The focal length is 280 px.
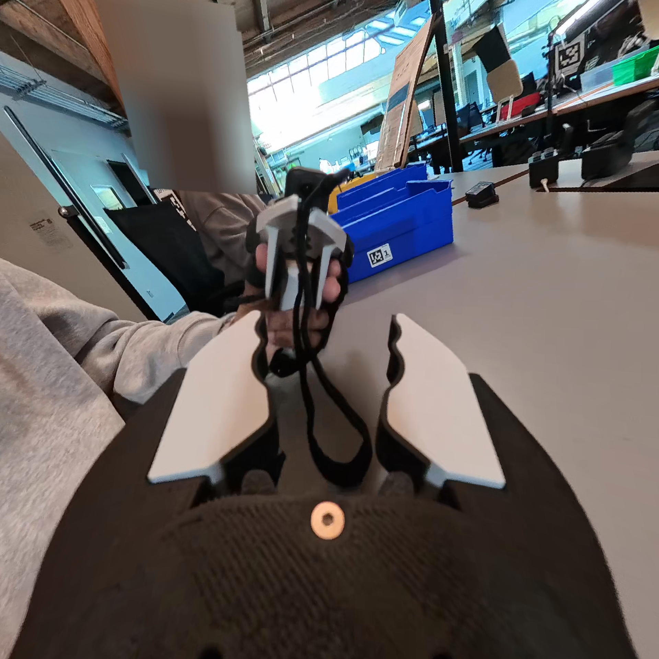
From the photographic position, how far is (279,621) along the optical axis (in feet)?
0.130

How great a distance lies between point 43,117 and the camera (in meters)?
3.273

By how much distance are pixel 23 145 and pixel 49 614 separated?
4.762 metres

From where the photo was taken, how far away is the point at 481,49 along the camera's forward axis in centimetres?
203.6

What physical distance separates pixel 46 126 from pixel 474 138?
15.661 ft

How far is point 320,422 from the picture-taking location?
0.259m

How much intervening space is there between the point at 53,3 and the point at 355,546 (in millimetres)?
5138

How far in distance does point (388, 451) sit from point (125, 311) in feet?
14.066

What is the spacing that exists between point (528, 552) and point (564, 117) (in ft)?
8.378

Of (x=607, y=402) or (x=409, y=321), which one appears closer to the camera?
(x=409, y=321)

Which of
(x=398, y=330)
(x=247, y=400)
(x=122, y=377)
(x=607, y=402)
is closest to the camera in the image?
(x=247, y=400)

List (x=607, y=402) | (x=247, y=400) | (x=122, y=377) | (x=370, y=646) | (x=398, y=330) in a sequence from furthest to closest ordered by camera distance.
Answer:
(x=122, y=377), (x=607, y=402), (x=398, y=330), (x=247, y=400), (x=370, y=646)

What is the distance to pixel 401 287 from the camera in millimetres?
425

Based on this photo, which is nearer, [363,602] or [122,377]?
[363,602]

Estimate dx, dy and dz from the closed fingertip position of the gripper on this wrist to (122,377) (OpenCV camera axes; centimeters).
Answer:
(-25.2, 6.6, 19.0)

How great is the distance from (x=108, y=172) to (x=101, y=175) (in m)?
0.219

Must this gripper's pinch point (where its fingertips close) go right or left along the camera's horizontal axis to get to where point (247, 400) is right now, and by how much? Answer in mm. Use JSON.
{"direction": "left", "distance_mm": 23}

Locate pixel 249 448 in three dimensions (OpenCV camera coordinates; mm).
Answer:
(-19, 29, 67)

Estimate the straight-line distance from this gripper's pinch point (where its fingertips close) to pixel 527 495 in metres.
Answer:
0.105

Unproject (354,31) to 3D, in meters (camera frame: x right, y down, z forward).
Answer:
(0.428, -5.197, 4.820)

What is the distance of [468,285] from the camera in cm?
35.8

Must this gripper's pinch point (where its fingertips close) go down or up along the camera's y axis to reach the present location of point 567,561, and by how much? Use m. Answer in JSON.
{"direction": "down", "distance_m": 0.048}

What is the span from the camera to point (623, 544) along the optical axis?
0.124 meters

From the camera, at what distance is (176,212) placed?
1.297 meters

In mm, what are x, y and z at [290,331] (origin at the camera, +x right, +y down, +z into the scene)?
(-33, 2, 237)

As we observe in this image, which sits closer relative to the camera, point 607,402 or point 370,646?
point 370,646

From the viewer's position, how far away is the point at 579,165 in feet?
1.936
